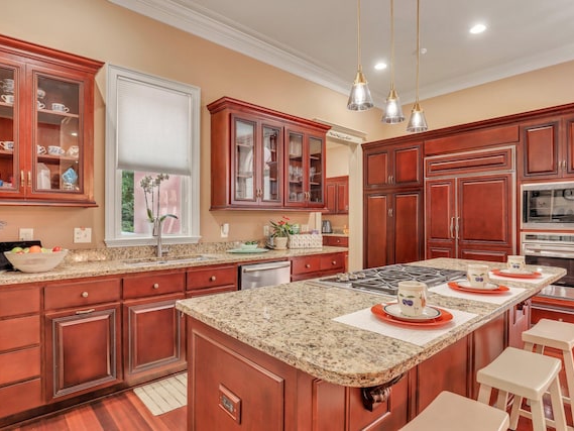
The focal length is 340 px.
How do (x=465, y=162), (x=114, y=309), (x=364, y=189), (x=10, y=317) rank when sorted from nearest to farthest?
(x=10, y=317) < (x=114, y=309) < (x=465, y=162) < (x=364, y=189)

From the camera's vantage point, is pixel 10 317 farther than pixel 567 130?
No

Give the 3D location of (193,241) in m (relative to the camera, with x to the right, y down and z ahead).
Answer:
(-0.89, 0.25, 3.20)

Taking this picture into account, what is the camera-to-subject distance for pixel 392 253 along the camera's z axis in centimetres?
456

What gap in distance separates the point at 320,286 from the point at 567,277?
2.95m

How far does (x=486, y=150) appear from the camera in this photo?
3651mm

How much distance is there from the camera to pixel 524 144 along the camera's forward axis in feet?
11.2

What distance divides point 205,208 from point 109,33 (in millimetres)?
1646

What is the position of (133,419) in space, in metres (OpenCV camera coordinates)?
(-0.92, 1.23, 2.04)

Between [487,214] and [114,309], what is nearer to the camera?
[114,309]

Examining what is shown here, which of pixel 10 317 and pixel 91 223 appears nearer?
pixel 10 317

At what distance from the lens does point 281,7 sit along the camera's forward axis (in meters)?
3.07

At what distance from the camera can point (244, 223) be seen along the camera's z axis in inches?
144

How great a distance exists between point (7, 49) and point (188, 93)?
1352 millimetres

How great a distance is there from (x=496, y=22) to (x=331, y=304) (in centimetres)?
353

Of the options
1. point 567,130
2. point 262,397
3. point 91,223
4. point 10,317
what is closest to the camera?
point 262,397

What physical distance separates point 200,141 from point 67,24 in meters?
1.31

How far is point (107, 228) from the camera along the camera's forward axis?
2.70 meters

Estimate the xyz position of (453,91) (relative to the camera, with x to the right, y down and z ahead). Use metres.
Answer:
(2.33, -1.73, 4.70)

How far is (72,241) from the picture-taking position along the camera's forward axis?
8.40ft

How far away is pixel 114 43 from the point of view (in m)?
2.77

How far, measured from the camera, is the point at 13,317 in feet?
6.21

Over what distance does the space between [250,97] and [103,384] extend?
9.63 ft
